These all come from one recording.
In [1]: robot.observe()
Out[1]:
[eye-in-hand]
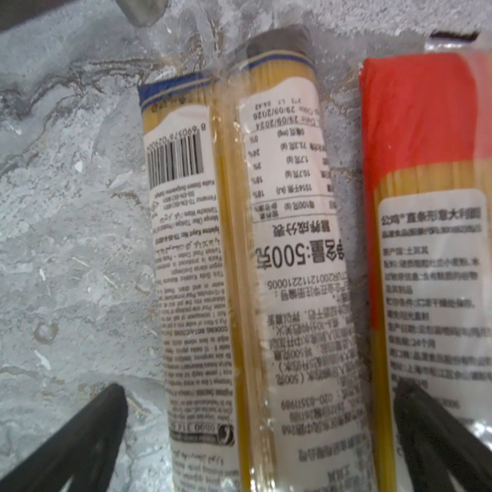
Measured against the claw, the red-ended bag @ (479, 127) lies right.
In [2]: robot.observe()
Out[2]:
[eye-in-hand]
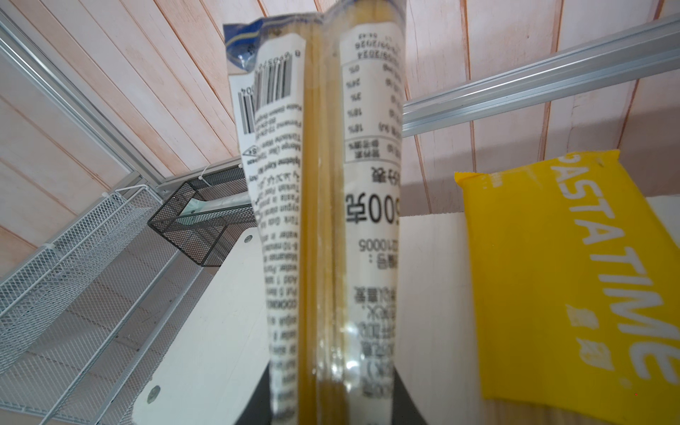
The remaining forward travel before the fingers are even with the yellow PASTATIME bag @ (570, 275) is 2.3 centimetres.
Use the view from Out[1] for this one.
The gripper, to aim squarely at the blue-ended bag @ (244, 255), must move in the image up.
